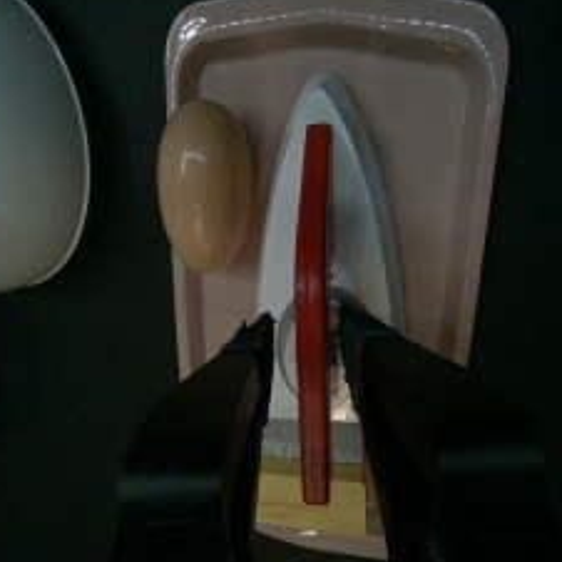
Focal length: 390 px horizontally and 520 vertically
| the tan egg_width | 0.042 m |
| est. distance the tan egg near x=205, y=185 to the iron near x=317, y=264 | 0.065 m |
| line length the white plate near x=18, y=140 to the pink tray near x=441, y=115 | 0.189 m |
